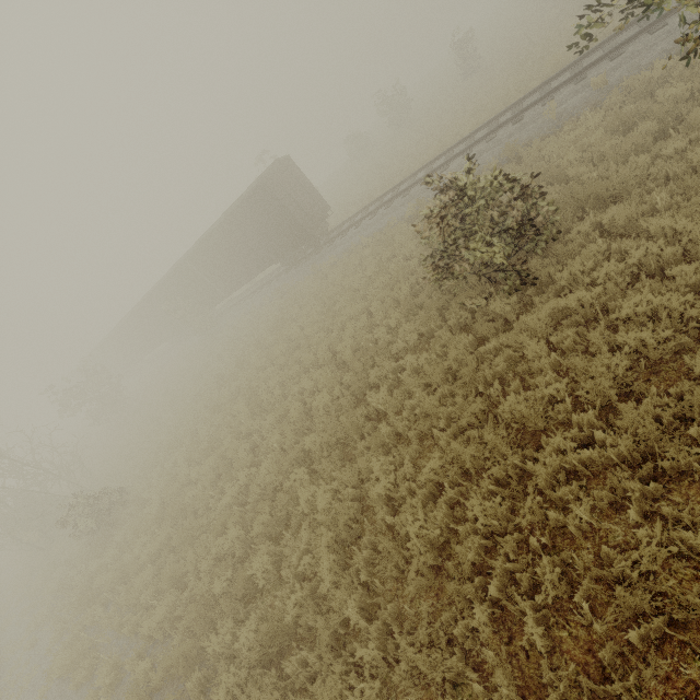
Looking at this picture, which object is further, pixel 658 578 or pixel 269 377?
pixel 269 377

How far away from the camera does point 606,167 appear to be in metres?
8.57

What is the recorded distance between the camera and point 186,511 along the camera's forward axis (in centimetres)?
1110

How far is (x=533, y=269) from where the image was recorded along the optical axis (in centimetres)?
770

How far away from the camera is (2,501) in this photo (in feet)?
57.2

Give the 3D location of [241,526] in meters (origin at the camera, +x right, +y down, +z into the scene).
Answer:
(-2.73, 4.43, 8.78)

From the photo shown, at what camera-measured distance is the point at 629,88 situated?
995 cm

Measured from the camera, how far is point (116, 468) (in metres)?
19.5

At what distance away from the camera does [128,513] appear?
14.2 metres

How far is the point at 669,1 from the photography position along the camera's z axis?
472cm

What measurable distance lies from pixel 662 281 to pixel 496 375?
3.08m

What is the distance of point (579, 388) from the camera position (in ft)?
18.0

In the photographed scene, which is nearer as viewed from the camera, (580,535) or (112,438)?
(580,535)

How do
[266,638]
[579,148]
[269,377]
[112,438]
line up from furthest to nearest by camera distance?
[112,438]
[269,377]
[579,148]
[266,638]

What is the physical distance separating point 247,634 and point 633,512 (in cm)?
622

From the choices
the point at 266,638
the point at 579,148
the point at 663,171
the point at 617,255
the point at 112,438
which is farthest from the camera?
the point at 112,438

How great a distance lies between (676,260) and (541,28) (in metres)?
25.7

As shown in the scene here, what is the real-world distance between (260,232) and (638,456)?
19.7 metres

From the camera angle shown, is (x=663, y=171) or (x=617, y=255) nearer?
(x=617, y=255)

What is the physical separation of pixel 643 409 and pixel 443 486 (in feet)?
10.2

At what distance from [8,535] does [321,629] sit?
19.3m

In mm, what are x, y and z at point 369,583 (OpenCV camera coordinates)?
(317, 3868, 5797)

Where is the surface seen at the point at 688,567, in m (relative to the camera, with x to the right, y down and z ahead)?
(3.51, 2.25, 3.62)
